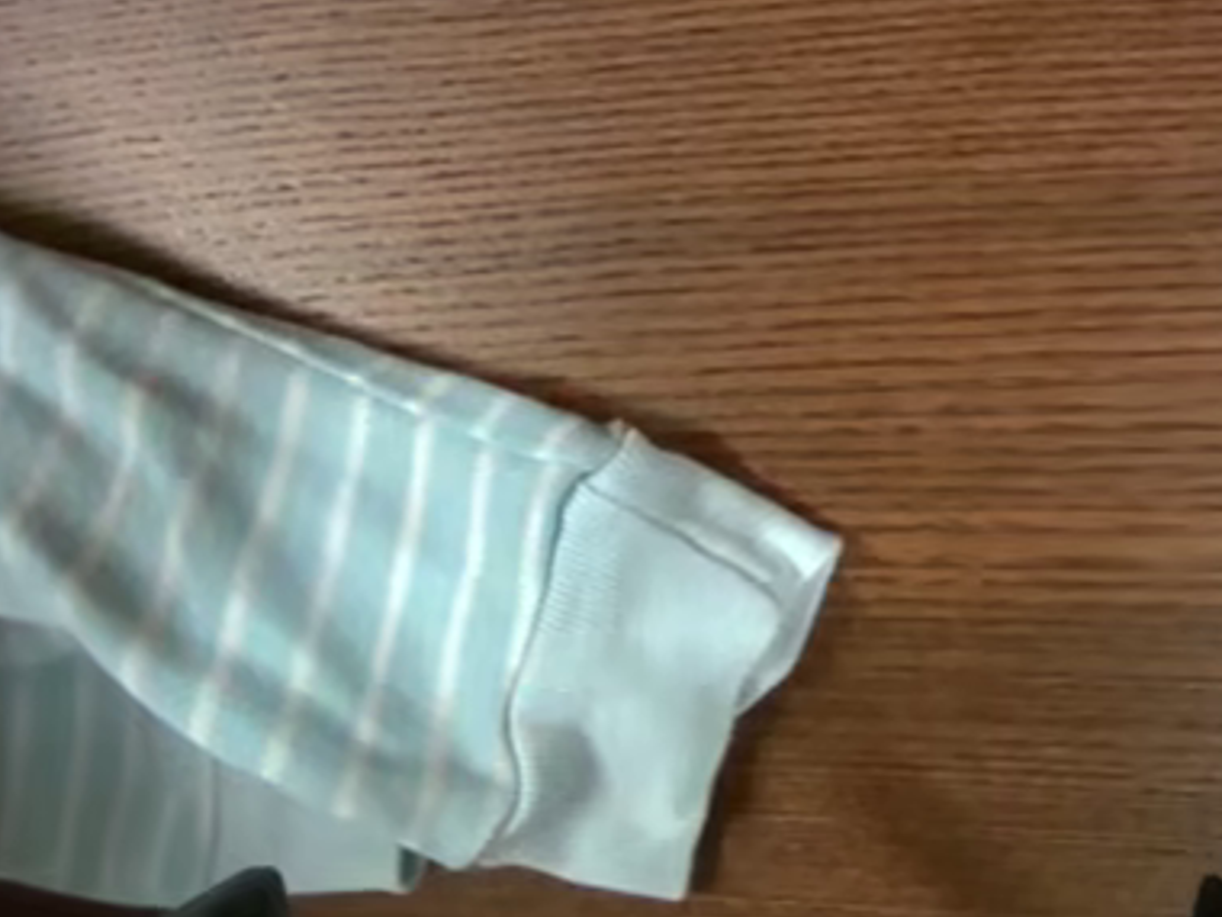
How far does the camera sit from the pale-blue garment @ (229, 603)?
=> Roughly 16.7cm.
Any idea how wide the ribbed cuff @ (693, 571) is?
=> roughly 3.3cm
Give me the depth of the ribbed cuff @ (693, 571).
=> The camera is 15.6cm from the ribbed cuff @ (693, 571).
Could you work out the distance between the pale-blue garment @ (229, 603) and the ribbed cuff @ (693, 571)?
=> 7.6cm
